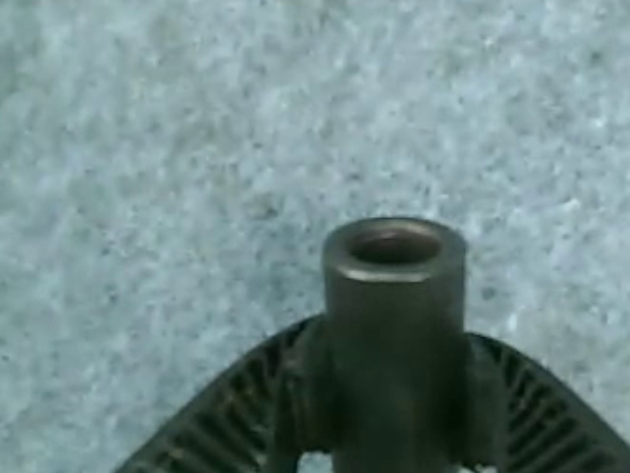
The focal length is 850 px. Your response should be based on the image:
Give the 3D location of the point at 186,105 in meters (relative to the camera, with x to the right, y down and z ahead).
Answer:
(-0.022, -0.023, 0.152)

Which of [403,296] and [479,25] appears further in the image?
[479,25]

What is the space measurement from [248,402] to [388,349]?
0.018m

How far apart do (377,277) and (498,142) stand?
0.149 ft

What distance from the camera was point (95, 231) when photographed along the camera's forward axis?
15.8 cm

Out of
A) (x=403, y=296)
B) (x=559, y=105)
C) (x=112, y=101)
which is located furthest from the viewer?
(x=112, y=101)

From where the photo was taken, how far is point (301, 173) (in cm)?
14.7

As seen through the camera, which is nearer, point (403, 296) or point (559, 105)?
point (403, 296)

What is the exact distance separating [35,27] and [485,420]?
0.345ft

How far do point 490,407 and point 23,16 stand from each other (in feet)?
0.354

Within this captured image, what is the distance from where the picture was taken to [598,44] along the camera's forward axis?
132mm

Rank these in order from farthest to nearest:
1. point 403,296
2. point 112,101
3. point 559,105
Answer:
point 112,101 → point 559,105 → point 403,296

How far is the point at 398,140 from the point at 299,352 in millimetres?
44

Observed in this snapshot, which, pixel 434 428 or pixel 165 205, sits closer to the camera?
pixel 434 428

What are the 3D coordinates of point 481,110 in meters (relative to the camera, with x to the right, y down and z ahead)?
(0.027, -0.021, 0.138)

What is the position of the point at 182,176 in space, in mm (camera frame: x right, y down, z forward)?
(-23, -10, 153)

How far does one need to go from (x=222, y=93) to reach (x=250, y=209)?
20 mm

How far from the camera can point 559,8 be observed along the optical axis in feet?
0.437

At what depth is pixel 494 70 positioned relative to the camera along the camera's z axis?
0.449ft

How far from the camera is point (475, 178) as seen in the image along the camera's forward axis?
0.139 m

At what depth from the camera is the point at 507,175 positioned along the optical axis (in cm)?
13.7

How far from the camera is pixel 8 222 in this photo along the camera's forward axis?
0.534 ft

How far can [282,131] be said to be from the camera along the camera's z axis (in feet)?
0.484
